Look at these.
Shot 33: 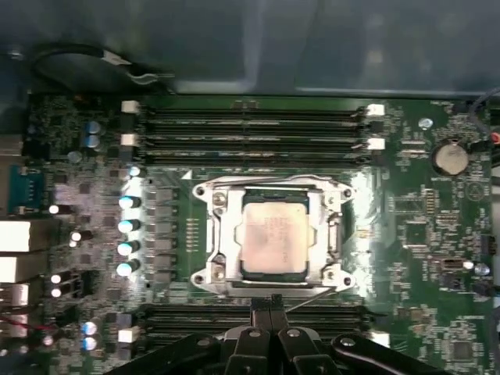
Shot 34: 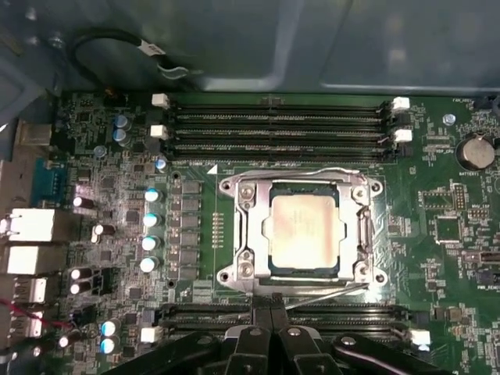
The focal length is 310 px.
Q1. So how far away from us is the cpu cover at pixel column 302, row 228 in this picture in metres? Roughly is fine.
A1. 0.18

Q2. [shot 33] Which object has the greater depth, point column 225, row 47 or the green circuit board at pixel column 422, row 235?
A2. green circuit board at pixel column 422, row 235

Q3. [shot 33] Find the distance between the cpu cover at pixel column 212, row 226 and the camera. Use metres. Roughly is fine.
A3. 0.19

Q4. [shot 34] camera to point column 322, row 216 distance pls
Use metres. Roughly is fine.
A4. 0.18

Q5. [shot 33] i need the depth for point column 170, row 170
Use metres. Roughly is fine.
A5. 0.20

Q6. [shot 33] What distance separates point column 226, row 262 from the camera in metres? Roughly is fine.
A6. 0.19

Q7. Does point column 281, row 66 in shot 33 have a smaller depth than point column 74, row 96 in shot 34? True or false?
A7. true

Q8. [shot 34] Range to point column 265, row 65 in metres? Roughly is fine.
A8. 0.18

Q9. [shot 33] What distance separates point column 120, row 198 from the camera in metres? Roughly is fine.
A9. 0.19

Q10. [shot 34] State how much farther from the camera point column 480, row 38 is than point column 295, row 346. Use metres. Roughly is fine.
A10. 0.05

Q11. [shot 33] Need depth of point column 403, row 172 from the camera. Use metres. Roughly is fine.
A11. 0.20

